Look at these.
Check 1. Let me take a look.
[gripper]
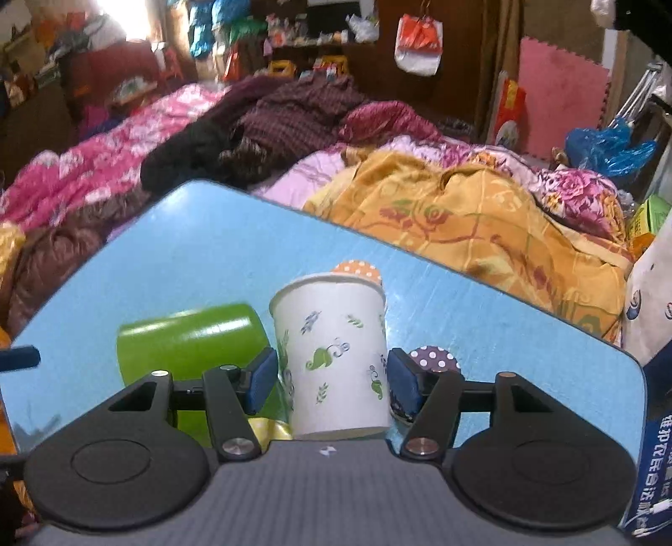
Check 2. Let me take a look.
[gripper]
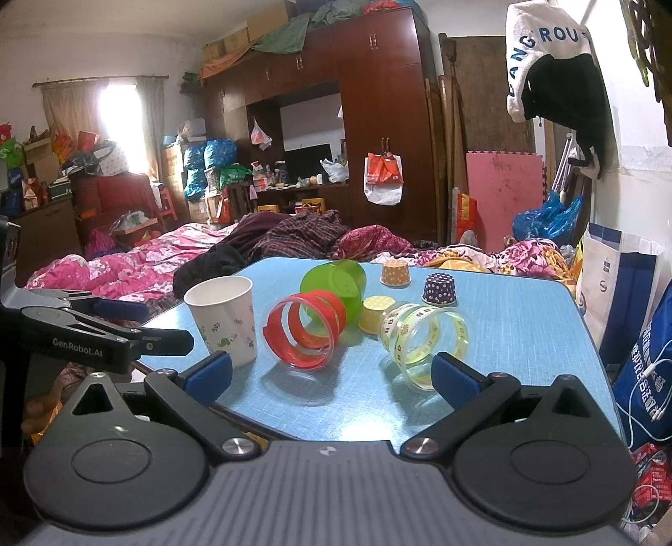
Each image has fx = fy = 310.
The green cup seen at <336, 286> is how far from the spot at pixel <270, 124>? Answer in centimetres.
328.9
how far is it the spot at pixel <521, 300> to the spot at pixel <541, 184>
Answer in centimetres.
240.8
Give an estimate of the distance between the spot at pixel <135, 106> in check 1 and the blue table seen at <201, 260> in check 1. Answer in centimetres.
260.1
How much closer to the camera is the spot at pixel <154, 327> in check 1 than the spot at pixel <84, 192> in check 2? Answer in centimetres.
193.8
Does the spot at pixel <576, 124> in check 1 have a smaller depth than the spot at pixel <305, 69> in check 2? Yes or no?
Yes
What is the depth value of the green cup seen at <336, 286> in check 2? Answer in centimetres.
31.9
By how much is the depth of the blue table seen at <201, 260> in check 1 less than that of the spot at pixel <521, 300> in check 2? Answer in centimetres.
8.0
